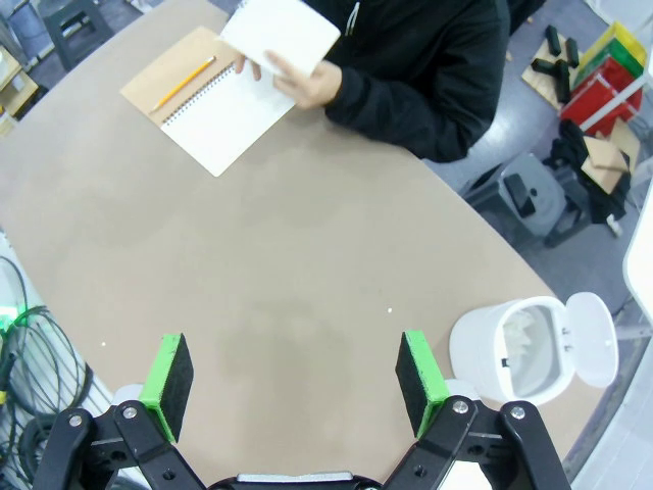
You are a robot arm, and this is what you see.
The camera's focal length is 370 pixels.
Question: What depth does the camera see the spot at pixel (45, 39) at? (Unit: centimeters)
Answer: Its depth is about 151.9 cm.

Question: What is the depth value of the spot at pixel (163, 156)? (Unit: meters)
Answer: The camera is 0.541 m from the spot at pixel (163, 156).

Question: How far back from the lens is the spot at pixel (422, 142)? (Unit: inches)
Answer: That's 22.1 in.

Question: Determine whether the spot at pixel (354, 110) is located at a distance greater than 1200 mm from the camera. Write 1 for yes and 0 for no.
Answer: 0

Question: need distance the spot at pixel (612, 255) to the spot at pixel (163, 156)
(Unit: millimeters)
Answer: Around 2134 mm, point to point.

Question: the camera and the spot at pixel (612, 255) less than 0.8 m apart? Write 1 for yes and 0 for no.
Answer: 0

